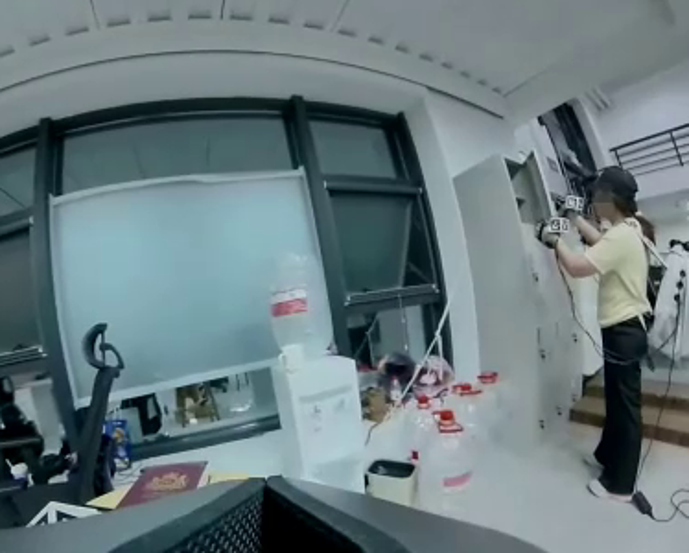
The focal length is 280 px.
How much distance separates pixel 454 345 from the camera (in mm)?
2035

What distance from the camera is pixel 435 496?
105.9cm

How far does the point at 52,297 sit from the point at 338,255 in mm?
1664

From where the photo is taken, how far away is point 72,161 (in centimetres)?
122.7

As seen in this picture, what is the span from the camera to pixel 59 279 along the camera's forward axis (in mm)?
1045

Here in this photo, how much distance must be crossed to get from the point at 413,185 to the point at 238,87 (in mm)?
1391

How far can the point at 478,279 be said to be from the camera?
188.4cm

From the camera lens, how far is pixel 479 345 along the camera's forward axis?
6.111ft

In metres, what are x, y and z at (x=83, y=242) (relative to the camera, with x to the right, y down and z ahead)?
(-1.404, -0.269, 1.149)

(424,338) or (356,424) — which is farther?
(424,338)

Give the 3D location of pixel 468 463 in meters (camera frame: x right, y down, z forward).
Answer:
(0.630, 0.829, 1.118)

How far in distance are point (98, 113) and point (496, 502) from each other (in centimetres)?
311.6

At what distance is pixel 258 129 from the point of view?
1859 mm

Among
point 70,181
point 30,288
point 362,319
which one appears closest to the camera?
point 30,288

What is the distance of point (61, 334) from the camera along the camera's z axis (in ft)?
3.186

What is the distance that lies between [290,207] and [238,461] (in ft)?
5.018

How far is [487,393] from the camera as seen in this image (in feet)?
4.963

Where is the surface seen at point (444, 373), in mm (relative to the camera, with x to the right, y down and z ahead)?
(681, 607, 1775)

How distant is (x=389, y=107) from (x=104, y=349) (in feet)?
8.248

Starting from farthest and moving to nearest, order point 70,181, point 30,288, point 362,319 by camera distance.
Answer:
point 362,319 > point 70,181 > point 30,288

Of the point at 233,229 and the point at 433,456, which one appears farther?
the point at 233,229

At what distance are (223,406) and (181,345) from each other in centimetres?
46.3
